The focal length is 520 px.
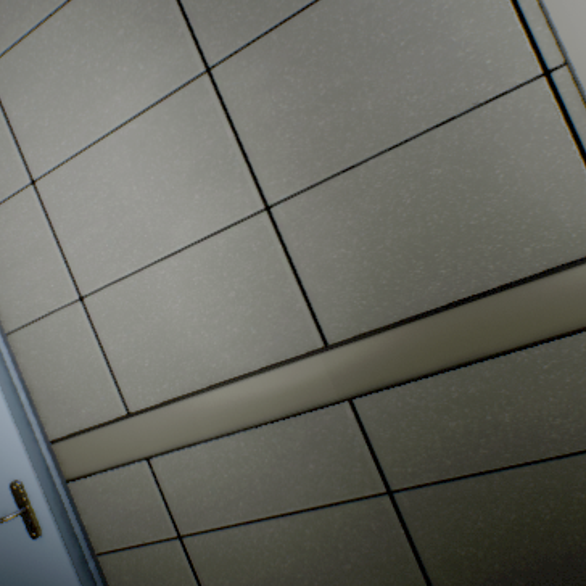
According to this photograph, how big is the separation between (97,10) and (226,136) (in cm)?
66

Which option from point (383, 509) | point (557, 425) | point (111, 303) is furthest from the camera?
point (111, 303)

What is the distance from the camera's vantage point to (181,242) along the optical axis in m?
1.74

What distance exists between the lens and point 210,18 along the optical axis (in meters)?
1.59

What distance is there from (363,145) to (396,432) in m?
0.88

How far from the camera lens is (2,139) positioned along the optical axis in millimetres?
1850

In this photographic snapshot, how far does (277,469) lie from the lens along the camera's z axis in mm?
1786

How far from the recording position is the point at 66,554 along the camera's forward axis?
5.89 ft

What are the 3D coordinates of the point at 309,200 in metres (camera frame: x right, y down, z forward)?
(0.04, -0.29, 1.61)

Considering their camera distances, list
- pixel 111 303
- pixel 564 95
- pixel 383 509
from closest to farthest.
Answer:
pixel 564 95 < pixel 383 509 < pixel 111 303

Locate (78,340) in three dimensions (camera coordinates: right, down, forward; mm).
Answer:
(-842, 184, 1907)

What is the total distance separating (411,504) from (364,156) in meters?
1.08

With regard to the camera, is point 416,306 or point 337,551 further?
point 337,551

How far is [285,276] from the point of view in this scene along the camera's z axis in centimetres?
167

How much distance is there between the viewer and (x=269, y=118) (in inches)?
63.1

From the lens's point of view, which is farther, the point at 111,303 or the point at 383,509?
the point at 111,303

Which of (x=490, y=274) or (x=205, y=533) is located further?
(x=205, y=533)

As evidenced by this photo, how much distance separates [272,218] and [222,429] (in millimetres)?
736

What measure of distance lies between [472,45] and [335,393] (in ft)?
3.45

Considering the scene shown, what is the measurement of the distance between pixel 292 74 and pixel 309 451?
3.94 ft

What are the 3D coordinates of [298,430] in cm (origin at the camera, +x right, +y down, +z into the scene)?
(1, 45, 175)

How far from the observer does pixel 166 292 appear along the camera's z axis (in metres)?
1.78

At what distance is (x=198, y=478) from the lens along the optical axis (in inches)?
73.6
